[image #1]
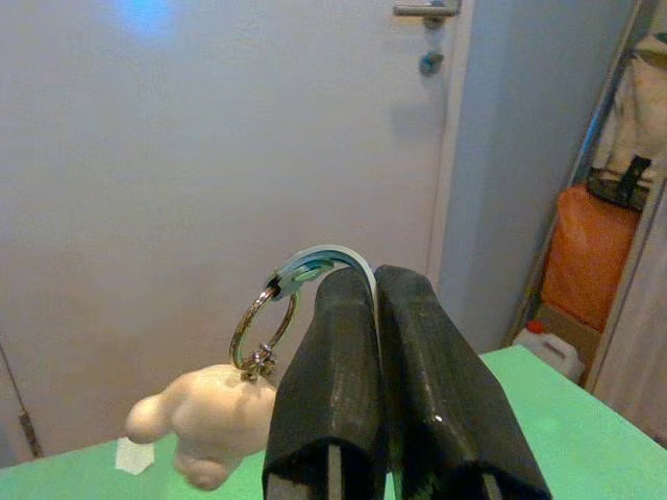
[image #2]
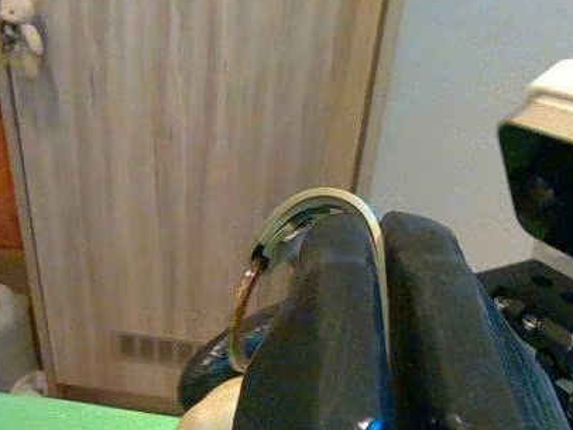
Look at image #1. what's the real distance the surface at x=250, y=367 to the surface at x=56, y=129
Around 63.9 cm.
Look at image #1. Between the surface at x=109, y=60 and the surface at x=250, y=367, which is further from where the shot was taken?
The surface at x=109, y=60 is further away.
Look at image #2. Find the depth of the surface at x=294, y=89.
I'd say 79.8 cm.
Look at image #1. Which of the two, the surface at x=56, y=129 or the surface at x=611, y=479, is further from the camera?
The more distant is the surface at x=56, y=129.
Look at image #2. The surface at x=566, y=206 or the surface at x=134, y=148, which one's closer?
It's the surface at x=566, y=206.
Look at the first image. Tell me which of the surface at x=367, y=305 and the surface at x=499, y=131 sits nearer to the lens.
Going with the surface at x=367, y=305.
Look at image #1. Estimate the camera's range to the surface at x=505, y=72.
Approximately 86.4 cm.
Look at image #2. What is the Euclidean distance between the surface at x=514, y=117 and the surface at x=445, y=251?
It's about 7.7 cm.
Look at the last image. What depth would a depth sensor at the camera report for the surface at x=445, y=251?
Approximately 7.9 cm.
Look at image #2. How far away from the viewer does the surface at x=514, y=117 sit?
Estimated at 14.0 cm.
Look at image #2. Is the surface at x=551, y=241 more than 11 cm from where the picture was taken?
yes
